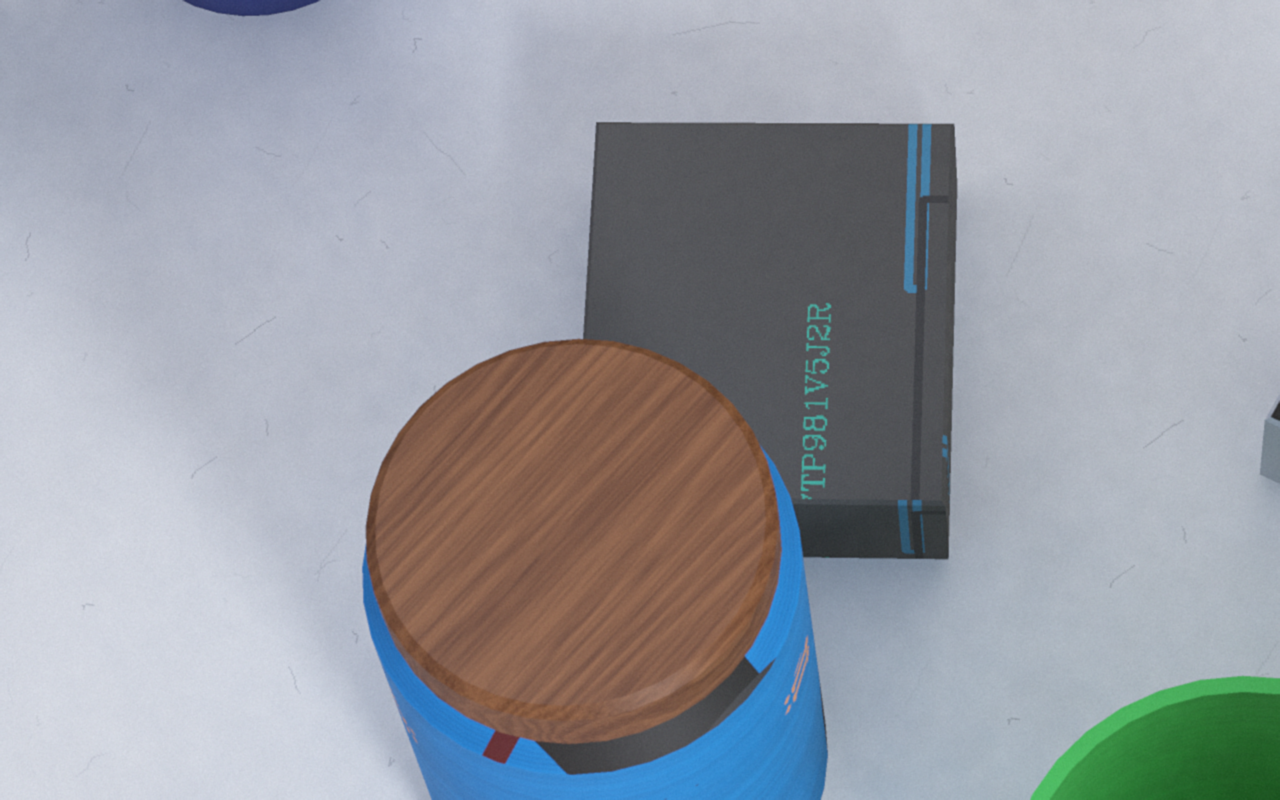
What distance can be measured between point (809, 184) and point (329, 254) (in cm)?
10.5

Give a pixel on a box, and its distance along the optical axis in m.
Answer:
(798, 303), 0.908 m

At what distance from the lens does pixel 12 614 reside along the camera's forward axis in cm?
92.6

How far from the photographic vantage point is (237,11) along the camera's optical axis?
3.203ft

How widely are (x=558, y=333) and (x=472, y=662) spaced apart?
0.170 metres

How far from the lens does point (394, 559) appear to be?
0.791m

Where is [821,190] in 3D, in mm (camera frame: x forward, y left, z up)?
(918, -36, 42)

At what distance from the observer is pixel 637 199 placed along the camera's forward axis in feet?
3.021

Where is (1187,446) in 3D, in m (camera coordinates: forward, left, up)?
(0.919, -0.109, -0.009)

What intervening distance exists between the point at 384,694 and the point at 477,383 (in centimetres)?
12.6

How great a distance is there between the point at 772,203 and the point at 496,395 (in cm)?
13.2

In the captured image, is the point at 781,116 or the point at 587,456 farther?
the point at 781,116

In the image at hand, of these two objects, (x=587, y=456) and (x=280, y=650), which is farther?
(x=280, y=650)

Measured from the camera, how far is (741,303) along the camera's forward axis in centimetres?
90.9

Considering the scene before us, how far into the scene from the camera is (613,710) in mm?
778

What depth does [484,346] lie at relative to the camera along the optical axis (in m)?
0.942

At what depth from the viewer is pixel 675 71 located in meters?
0.965
